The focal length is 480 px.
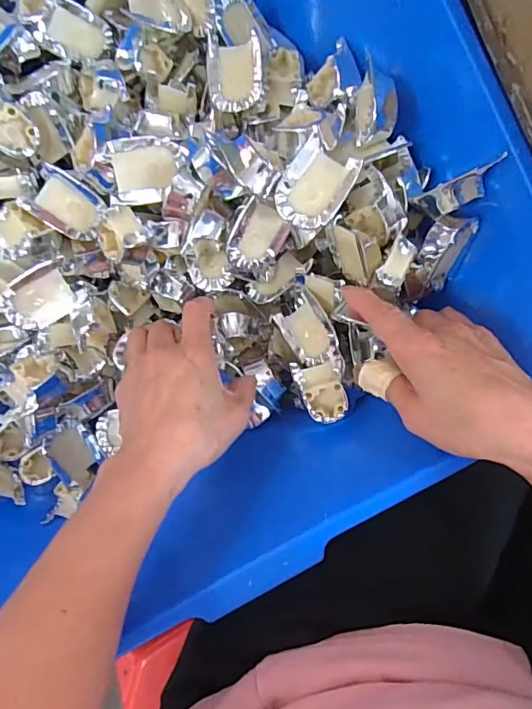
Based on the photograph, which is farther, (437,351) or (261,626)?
(261,626)

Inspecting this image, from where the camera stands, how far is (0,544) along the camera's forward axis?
0.376 m

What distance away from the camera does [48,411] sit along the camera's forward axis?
14.01 inches

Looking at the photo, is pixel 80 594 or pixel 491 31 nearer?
pixel 80 594

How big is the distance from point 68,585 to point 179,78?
368mm

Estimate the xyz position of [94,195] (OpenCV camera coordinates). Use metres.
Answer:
(-0.119, -0.110, 0.332)

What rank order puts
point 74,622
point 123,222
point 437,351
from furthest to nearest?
1. point 123,222
2. point 437,351
3. point 74,622

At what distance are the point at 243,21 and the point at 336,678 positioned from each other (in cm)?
44.5

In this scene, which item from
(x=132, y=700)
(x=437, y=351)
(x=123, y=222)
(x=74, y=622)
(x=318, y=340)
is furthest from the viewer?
(x=132, y=700)

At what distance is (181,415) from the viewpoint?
0.944ft

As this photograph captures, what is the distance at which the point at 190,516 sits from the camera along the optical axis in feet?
1.111

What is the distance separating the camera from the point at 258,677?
27.8 centimetres

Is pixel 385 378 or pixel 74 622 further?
pixel 385 378

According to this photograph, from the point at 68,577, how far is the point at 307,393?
185 millimetres

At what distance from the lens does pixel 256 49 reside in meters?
0.345

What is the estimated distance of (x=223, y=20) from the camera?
35.5cm

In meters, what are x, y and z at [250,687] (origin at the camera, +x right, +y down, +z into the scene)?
(-0.009, 0.192, 0.276)

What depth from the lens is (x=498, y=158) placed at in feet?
0.973

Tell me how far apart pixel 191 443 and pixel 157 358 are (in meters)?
0.062

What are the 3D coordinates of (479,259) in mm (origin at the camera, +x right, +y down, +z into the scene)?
(150, -67, 338)

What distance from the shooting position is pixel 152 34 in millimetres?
375

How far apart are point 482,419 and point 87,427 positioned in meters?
0.303

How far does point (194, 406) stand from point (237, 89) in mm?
235
